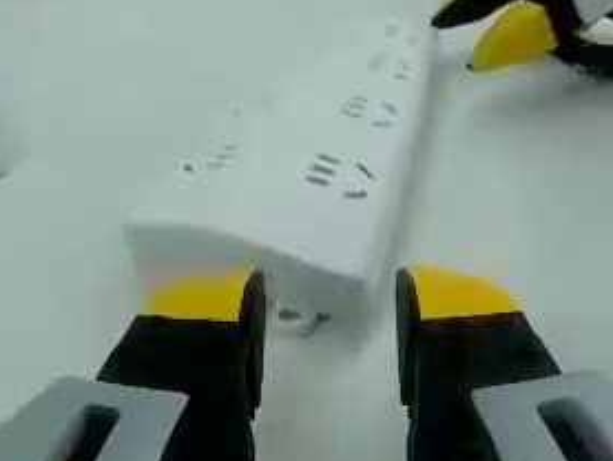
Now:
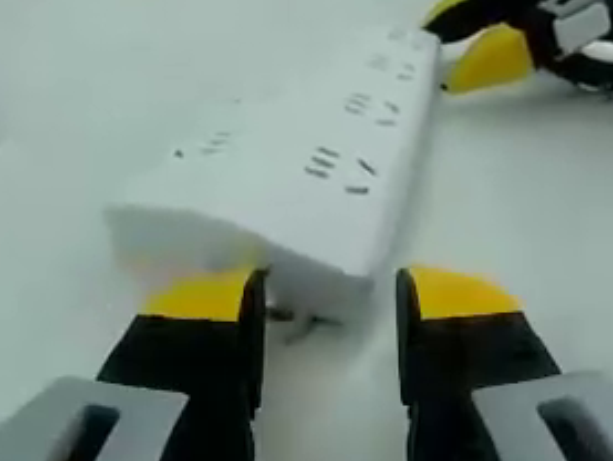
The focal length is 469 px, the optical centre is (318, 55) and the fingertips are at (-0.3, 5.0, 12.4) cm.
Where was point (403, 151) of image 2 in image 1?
[399, 153]
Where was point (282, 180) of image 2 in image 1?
[285, 189]
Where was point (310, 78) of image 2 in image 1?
[310, 82]
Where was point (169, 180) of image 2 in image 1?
[179, 195]
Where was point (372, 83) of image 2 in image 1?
[370, 83]
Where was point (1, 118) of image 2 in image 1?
[16, 138]
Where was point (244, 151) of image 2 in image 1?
[249, 163]
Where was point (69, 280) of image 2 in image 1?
[88, 300]
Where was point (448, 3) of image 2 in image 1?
out of view
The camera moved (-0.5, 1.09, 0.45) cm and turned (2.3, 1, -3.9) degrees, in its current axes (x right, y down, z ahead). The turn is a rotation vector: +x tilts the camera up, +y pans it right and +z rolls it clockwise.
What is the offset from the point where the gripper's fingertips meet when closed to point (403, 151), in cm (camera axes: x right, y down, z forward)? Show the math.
Match in image 1: (399, 153)
Lens distortion: small
Without the rotation = (399, 153) rotated by (-2.3, -1, 3.9) degrees = (384, 178)
Disparity in y = 178 - 151 = 27 px
Pixels from centre = 178 - 55 = 123 px
Depth = (focal length * move down - pixels from centre * move ahead) / disparity = (469 * 1.09 - 123 * 0.45) / 27 = (511.21 - 55.35) / 27 = 455.86 / 27 = 16.9 cm
Right of the camera = (x - centre x) * depth / focal length = (403 - 318) * 16.9 / 469 = 3.1 cm
Down from the camera = (y - centre y) * depth / focal length = (151 - 55) * 16.9 / 469 = 3.5 cm
Offset = (right, down, depth) - fingertips = (3.1, 3.5, 16.9) - (-0.3, 5.0, 12.4) = (3.4, -1.5, 4.5) cm
Between the fingers? no
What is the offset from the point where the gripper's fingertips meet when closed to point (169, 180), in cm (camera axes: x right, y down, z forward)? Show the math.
Match in image 1: (179, 195)
Lens distortion: too large to triangulate
Depth by eye ≈ 13.5 cm
Right of the camera ≈ -4.6 cm
Down from the camera ≈ 3.8 cm
Offset = (right, down, depth) - fingertips = (-4.6, 3.8, 13.5) - (-0.3, 5.0, 12.4) = (-4.3, -1.2, 1.1) cm
Between the fingers? maybe
